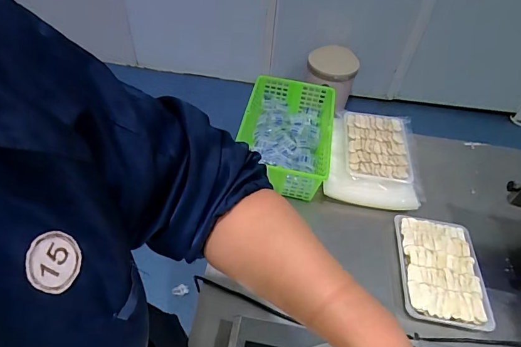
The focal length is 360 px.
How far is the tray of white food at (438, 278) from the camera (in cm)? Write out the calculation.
Opposite edges: (444, 221), (444, 324)
Actual size ≈ 20.4 cm
Size in pixels = 324 - 221 = 103 px
Distance from the camera = focal length * actual size / size in pixels = 360 * 20.4 / 103 = 71.3 cm
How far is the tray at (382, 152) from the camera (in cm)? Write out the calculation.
Opposite edges: (378, 115), (378, 178)
Actual size ≈ 15.7 cm
Size in pixels = 178 - 115 = 63 px
Distance from the camera = focal length * actual size / size in pixels = 360 * 15.7 / 63 = 89.7 cm
